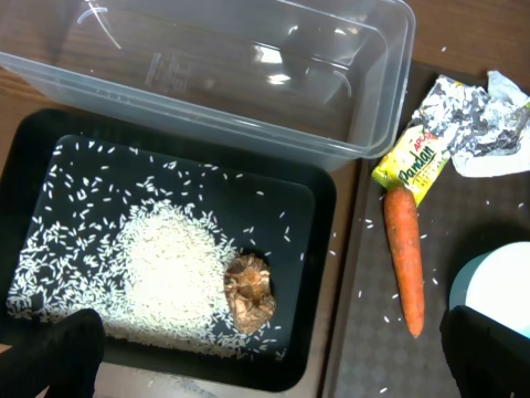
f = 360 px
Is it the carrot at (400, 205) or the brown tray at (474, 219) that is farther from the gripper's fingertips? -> brown tray
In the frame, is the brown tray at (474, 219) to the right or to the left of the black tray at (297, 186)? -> right
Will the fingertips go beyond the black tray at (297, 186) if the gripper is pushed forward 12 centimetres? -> no
